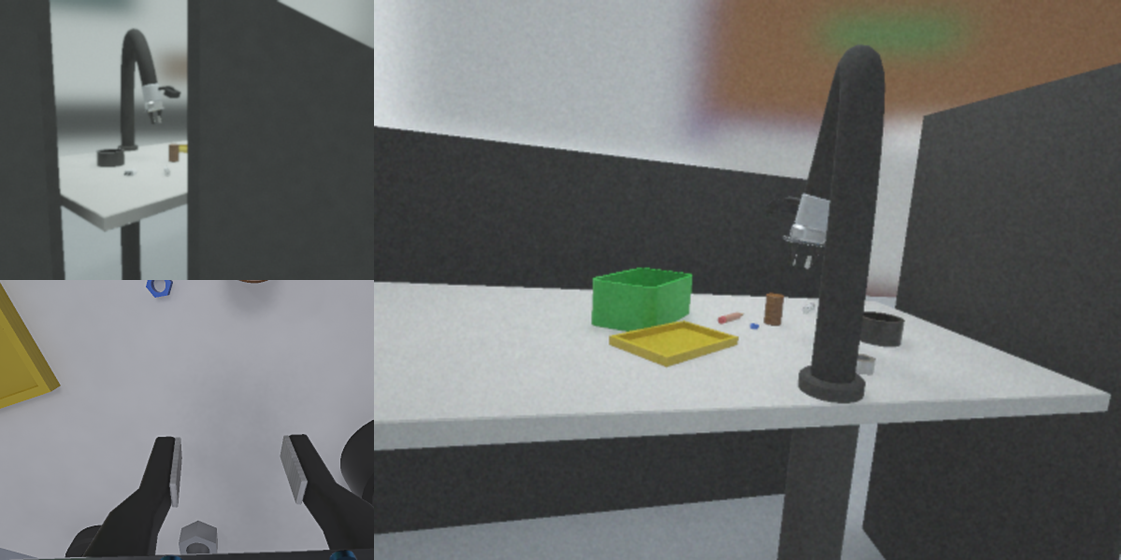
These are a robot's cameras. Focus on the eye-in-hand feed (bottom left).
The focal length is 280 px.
measured depth of the nut at (151, 284) ... 203 mm
more distant: point (302, 382) or point (283, 486) ... Point (283, 486)
viewer distance to point (317, 341) ... 207 mm
point (94, 398) depth (from camera) ... 258 mm
point-to-point distance point (283, 486)–the nut at (151, 284) ... 214 mm
camera-to-point (19, 327) distance ... 231 mm
